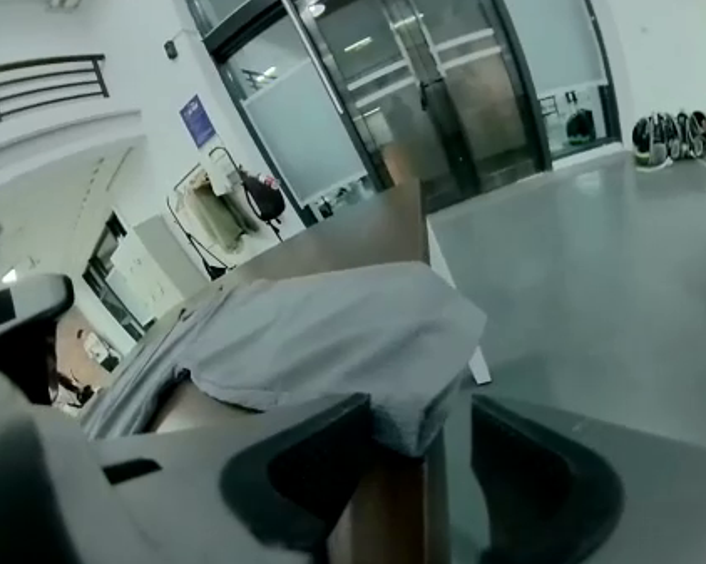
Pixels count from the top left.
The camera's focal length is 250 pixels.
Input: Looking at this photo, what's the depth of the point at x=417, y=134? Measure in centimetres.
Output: 205.0
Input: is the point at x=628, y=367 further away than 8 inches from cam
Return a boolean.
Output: true
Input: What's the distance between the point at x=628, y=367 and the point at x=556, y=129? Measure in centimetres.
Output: 239.9
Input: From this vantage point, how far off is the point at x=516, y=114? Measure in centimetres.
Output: 168.0
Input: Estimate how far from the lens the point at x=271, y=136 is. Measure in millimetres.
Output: 2397
